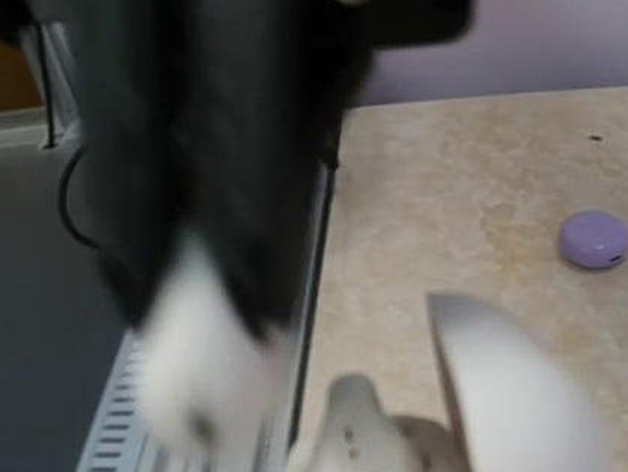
how about point (47, 79), is it farther than 100 cm from the camera
1. Yes
2. No
2
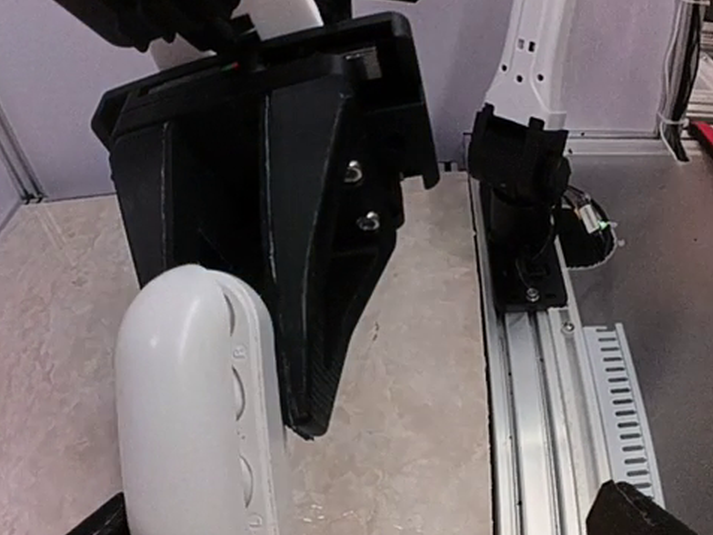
how about point (202, 33), is it farther than 30 cm from the camera
1. Yes
2. No
2
